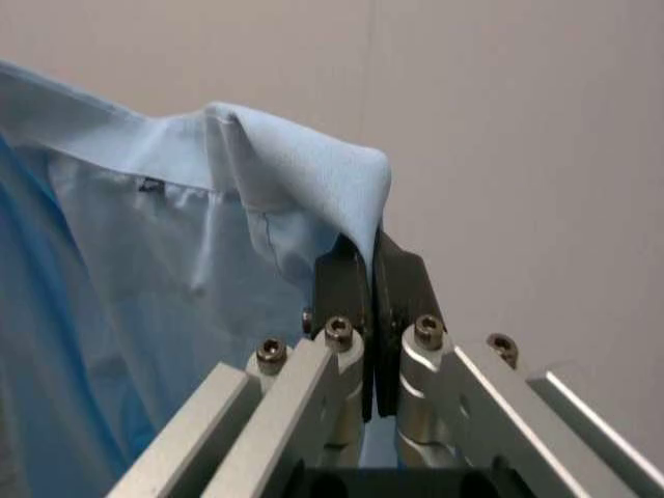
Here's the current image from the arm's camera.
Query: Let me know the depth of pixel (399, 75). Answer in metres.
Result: 0.528 m
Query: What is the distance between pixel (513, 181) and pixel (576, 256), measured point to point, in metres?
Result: 0.111 m
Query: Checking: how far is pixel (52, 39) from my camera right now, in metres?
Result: 0.861 m
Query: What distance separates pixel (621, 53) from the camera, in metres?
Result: 0.391 m
